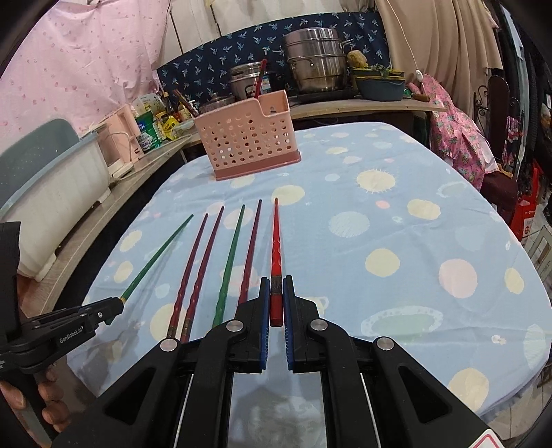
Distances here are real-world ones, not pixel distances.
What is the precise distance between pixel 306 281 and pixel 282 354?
7.6 centimetres

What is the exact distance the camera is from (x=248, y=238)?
27.0 centimetres

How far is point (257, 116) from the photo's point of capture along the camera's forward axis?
13.80 inches

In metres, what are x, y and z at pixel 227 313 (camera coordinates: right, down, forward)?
(-0.048, 0.079, 0.192)

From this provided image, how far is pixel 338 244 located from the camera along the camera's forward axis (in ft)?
0.74

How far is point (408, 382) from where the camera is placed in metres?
0.04

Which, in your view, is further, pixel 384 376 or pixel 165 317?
pixel 165 317

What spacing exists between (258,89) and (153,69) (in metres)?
1.24

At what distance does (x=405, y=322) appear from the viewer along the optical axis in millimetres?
140

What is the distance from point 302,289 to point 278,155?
0.29 meters

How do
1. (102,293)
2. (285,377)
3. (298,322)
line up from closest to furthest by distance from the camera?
(298,322), (285,377), (102,293)

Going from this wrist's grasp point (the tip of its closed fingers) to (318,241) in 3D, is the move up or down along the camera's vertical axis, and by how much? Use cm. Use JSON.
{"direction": "up", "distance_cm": 2.6}

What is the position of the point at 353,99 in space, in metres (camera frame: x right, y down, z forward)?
(0.342, -0.597, 0.784)

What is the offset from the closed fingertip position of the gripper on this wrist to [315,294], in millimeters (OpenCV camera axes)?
(33, 20, 58)

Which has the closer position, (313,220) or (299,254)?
(299,254)

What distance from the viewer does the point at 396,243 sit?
0.663ft

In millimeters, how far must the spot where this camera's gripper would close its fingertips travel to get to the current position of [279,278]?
8

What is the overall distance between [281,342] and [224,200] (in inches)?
10.52

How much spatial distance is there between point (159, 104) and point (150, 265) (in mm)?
1294

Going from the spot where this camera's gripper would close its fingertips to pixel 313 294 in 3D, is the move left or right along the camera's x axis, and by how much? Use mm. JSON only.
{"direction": "right", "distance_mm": 31}

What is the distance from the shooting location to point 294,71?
2.516ft

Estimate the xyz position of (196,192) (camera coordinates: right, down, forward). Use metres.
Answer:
(-0.167, -0.081, 0.417)

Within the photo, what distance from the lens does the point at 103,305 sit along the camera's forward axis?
15.0 cm

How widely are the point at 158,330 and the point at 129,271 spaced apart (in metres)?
0.15

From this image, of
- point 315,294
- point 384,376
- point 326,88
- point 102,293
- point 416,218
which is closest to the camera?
point 384,376

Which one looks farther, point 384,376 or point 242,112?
point 242,112

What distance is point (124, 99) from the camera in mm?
769
